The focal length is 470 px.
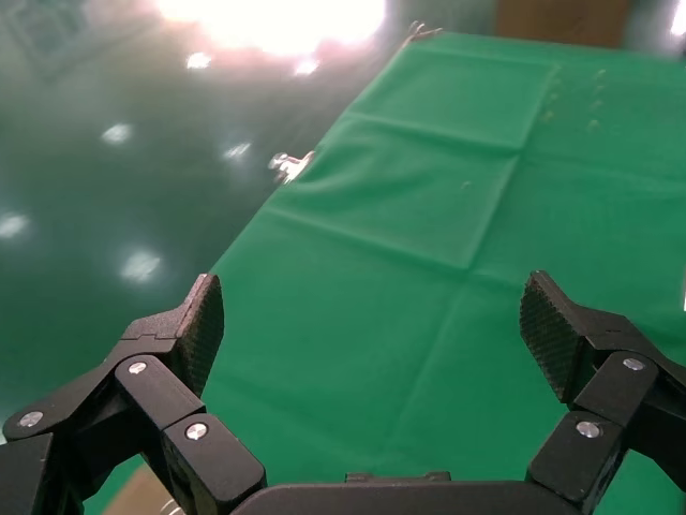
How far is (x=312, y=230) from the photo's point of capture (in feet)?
2.13

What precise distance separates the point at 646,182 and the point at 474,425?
0.43 meters

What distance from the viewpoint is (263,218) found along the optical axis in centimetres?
66.8

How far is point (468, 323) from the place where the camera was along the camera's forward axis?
0.54 metres

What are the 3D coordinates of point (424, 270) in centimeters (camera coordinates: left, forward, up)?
(-10.4, 59.3, -1.7)

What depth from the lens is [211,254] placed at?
65.9 cm

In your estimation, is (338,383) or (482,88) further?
(482,88)

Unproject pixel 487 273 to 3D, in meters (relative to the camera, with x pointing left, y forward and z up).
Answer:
(-0.179, 0.579, -0.019)

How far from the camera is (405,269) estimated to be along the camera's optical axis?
597mm

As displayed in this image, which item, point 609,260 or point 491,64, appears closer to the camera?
point 609,260

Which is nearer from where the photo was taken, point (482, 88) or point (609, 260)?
point (609, 260)

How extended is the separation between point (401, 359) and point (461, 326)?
0.268 ft

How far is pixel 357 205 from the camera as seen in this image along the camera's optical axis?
26.52 inches

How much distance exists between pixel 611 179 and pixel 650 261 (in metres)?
0.14

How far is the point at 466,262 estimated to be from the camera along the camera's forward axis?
1.939 feet

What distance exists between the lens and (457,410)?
0.48 metres

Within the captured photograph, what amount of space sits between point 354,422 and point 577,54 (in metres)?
0.79

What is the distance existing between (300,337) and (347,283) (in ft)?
0.30

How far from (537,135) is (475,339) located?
0.38 metres

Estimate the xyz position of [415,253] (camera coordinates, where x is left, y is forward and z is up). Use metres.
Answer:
(-0.094, 0.607, 0.005)

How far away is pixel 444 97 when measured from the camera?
0.82 m
